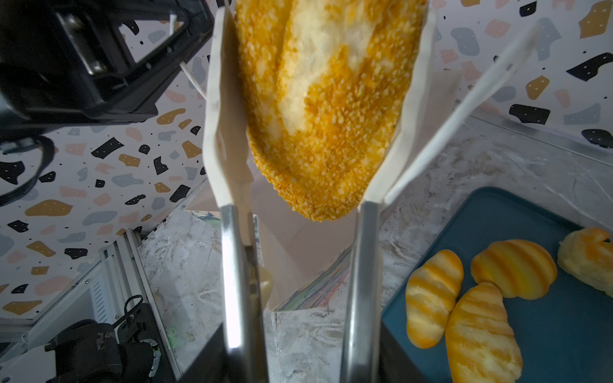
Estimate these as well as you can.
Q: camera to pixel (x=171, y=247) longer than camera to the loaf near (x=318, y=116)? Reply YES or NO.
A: YES.
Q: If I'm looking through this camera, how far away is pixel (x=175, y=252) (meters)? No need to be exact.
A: Around 0.49 meters.
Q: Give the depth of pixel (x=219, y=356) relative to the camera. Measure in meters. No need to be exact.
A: Around 0.07 meters.
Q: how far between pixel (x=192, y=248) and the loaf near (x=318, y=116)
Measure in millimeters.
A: Around 493 millimeters.
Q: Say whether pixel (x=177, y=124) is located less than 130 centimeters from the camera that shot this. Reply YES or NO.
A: YES.
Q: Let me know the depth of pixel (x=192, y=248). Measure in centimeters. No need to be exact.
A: Around 48 centimeters.
